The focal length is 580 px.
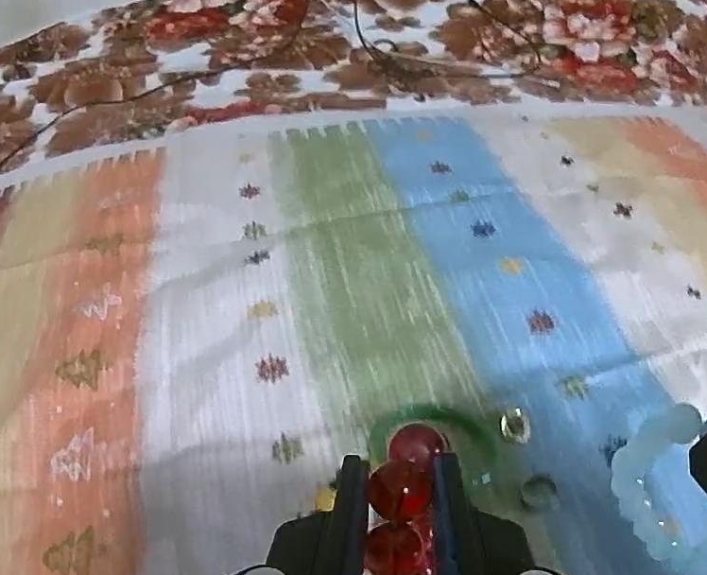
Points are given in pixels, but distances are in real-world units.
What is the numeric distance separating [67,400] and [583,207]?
469 mm

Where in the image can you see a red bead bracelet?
(400, 532)

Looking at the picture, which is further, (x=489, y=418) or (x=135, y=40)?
(x=135, y=40)

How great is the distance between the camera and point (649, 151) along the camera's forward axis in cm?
62.0

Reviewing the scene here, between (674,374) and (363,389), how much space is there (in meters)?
0.219

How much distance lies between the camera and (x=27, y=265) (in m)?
0.476

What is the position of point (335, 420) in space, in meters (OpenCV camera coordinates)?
(-0.012, 0.080, 0.347)

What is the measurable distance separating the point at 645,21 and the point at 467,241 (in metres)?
0.728

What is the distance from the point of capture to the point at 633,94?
2.514 feet

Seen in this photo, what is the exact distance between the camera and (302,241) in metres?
0.488

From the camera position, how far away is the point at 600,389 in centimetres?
35.6

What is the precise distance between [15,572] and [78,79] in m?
0.729

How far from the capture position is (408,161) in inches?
23.13

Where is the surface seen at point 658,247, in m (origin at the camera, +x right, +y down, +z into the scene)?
(0.271, -0.040, 0.469)

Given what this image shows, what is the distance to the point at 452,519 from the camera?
0.093 meters

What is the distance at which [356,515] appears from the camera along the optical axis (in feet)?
0.323

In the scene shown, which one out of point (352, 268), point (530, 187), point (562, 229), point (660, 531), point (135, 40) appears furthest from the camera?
point (135, 40)

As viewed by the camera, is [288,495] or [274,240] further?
[274,240]
